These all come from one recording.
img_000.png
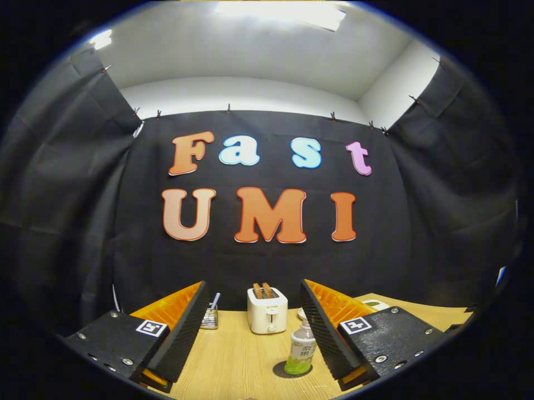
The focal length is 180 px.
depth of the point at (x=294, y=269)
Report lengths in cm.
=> ~77.9 cm.
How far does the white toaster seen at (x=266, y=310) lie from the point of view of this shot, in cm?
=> ~44.5 cm.
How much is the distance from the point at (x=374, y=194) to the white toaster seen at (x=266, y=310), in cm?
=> ~97.5 cm.
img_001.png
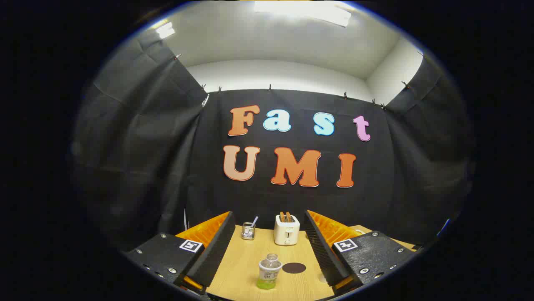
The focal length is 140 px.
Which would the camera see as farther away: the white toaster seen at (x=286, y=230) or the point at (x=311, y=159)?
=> The point at (x=311, y=159).
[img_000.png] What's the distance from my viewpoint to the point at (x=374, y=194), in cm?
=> ~100.9 cm.
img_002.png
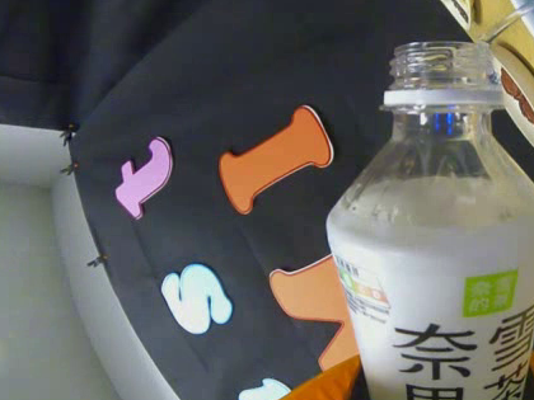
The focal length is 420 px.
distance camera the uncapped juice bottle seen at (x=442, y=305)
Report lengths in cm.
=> ~7.9 cm.
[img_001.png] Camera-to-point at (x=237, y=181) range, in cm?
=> ~95.9 cm.
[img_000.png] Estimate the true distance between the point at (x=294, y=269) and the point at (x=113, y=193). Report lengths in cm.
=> ~104.9 cm.
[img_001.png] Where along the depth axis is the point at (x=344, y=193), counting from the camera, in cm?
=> ~88.3 cm.
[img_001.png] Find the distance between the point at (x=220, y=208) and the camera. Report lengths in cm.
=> ~91.6 cm.
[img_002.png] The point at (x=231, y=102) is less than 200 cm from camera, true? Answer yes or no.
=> Yes.
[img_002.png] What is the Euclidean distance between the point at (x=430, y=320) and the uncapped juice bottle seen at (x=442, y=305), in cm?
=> ~0.6 cm.
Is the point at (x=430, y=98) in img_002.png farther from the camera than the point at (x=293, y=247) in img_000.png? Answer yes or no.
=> No.
